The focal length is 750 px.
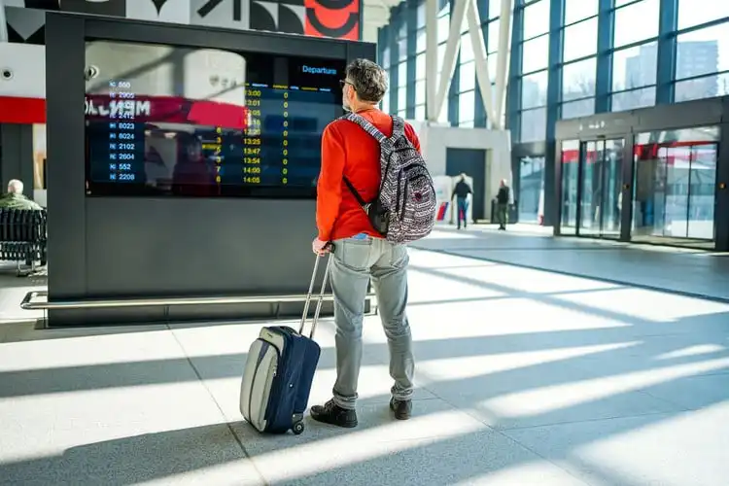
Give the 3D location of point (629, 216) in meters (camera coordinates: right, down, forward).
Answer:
(6.53, -0.66, 18.50)

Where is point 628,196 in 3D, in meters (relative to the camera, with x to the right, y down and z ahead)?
(6.48, -1.13, 18.42)

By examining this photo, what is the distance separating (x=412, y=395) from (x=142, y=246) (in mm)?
3205

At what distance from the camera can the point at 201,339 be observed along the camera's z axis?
588 cm

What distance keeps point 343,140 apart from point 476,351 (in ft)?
8.49

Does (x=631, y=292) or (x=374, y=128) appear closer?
(x=374, y=128)

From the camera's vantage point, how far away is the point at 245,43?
22.0 feet

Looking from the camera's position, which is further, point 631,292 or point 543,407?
point 631,292

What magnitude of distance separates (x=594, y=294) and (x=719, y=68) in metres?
14.1

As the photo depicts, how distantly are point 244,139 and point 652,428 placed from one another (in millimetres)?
4273

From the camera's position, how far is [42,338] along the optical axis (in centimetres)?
584

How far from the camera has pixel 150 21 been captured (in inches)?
252

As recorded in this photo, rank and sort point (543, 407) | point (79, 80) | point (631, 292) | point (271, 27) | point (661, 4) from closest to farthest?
point (543, 407), point (79, 80), point (631, 292), point (271, 27), point (661, 4)

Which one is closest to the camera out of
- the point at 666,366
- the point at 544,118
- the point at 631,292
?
the point at 666,366

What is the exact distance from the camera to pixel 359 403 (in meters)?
4.20

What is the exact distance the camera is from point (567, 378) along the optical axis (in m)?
4.83

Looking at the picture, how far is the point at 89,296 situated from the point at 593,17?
22.9 metres

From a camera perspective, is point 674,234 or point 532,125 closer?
point 674,234

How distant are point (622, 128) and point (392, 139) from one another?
16.2 metres

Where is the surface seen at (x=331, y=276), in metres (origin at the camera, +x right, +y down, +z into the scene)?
(-0.16, 0.17, 3.78)

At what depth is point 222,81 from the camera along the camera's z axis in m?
6.63

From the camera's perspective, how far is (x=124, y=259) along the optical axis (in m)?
6.49

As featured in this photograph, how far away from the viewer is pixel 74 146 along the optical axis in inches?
247
